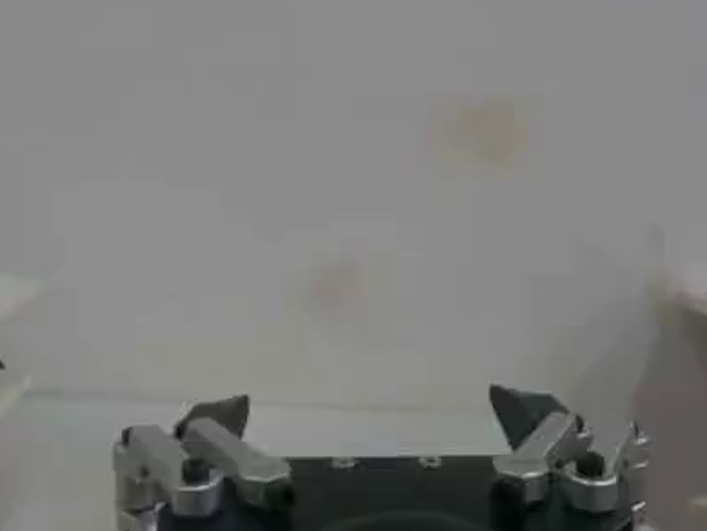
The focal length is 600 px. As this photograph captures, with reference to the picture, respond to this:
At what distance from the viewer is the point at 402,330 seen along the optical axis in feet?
2.174

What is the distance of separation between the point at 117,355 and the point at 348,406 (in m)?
0.266

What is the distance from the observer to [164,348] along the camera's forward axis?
0.660 m

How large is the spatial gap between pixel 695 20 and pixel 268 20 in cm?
44.1

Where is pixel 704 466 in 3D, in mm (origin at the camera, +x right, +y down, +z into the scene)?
(414, 237, 701)

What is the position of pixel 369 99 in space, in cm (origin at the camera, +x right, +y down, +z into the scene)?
(1.7, -17.3, 61.8)

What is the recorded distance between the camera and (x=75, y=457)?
0.530 meters

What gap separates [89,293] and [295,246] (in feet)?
0.766

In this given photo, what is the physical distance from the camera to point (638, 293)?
2.170 ft

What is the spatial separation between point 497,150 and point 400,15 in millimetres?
171

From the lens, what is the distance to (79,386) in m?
0.663

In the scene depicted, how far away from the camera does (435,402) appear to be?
0.678m

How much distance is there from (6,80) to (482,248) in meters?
0.530

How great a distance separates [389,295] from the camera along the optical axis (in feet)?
2.150

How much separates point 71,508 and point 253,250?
11.80 inches

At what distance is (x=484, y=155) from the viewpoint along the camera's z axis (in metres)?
0.631

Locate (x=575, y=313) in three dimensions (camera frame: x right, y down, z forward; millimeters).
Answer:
(247, 54, 664)

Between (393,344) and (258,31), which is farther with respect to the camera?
(393,344)

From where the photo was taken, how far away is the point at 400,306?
0.658 meters
